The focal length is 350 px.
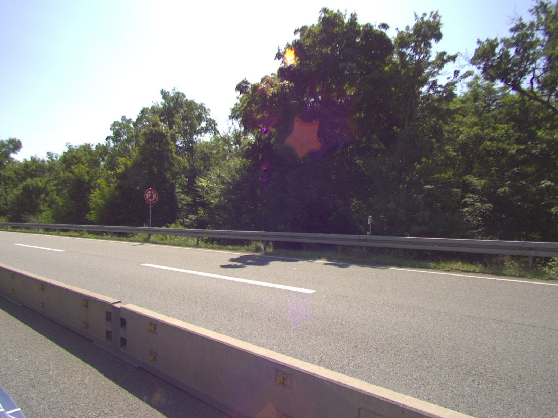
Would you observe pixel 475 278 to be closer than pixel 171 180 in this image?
Yes

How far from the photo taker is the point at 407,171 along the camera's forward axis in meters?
14.3

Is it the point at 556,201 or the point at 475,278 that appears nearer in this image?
the point at 475,278

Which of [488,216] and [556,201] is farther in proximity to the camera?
[488,216]

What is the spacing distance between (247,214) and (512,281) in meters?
12.6

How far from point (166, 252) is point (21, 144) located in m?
79.9

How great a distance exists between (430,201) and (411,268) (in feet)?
18.3

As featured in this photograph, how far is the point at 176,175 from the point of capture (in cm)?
3051

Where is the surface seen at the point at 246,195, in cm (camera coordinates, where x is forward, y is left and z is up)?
(1732, 165, 64)

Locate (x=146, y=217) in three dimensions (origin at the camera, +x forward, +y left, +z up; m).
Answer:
(28.49, 11.04, -0.72)

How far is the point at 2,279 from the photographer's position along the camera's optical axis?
608 centimetres

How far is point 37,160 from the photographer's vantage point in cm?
6304

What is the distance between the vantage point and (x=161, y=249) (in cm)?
1452

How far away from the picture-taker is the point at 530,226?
19673 mm

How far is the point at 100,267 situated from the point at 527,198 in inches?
849

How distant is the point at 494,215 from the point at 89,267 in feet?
69.2

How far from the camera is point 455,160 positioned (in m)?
24.5

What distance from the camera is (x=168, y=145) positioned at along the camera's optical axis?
29.7 metres

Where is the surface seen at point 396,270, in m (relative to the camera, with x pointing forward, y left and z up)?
(8.84, -2.90, -1.49)

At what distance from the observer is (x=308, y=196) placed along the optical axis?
1570cm

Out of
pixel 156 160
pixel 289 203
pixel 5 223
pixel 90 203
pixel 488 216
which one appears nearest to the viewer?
pixel 289 203

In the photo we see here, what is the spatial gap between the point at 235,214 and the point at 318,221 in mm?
4397

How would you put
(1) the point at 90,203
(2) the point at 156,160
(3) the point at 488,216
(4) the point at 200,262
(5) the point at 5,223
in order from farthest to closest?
(5) the point at 5,223 → (1) the point at 90,203 → (2) the point at 156,160 → (3) the point at 488,216 → (4) the point at 200,262
